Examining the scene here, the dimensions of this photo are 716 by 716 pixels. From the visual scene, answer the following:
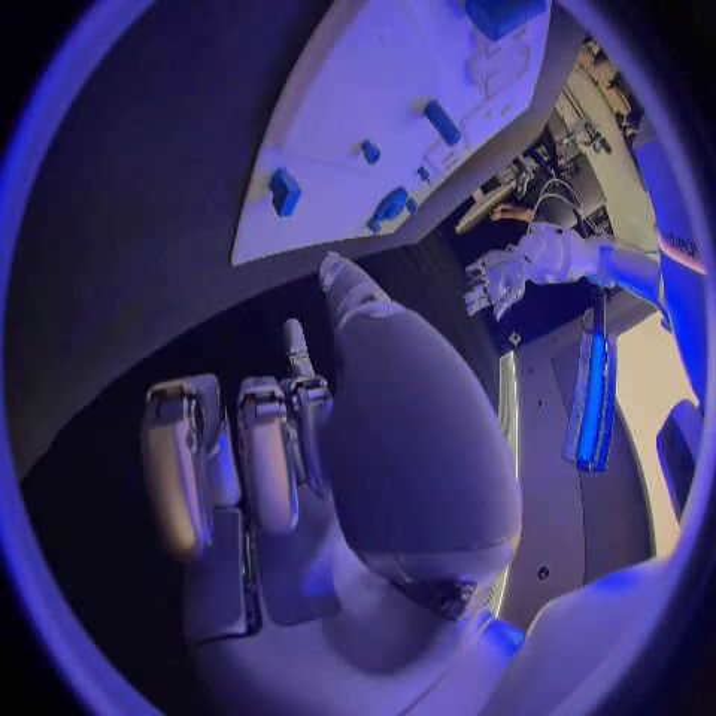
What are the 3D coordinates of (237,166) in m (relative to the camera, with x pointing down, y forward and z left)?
(-0.104, 0.100, 0.078)

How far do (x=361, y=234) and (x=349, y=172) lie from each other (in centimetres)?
17.4

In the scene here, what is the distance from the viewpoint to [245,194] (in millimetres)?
123

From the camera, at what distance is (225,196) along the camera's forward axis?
113mm

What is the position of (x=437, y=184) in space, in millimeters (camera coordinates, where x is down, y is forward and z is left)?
(-282, 329, -173)

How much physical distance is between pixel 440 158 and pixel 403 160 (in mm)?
89

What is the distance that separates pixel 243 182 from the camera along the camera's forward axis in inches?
4.49

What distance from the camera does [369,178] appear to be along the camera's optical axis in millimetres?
196

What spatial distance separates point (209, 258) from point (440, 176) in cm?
39.1

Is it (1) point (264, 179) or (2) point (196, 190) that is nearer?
(2) point (196, 190)

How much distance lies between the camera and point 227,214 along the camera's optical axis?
0.13m

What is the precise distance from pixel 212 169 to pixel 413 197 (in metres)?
0.35

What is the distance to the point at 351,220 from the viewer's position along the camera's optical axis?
266 mm

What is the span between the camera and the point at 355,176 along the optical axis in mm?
181

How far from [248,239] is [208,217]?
0.05 metres

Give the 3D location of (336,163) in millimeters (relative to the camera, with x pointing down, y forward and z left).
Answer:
(-127, 135, 13)

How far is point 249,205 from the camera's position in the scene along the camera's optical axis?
0.13 metres

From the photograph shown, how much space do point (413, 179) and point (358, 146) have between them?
18.2 cm

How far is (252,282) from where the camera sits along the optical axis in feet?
0.79
